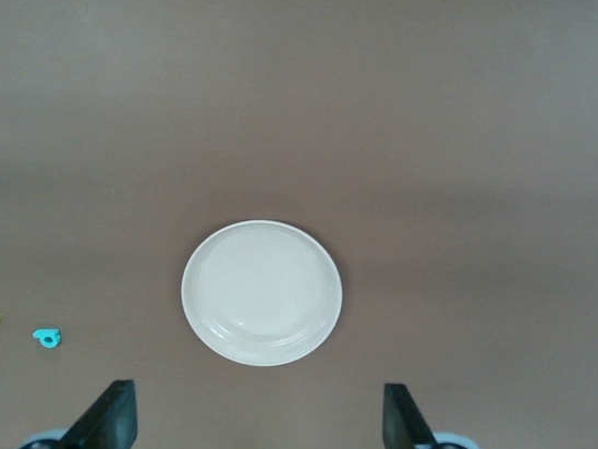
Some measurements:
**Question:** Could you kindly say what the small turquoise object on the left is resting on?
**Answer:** The plain brownish surface

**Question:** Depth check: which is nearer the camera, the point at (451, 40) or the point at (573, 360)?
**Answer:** the point at (451, 40)

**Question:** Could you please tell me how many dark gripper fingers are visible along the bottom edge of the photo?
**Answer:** There are two dark gripper fingers visible.

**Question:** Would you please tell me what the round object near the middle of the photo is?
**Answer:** It is an empty white plate.

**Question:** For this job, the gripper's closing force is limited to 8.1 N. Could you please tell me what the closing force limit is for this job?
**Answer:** The closing force limit is 8.1 N.

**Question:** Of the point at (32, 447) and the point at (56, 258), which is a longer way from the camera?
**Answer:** the point at (56, 258)

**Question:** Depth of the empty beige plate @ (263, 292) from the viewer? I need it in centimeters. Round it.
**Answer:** 54 cm

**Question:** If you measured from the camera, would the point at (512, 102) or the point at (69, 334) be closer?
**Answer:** the point at (512, 102)

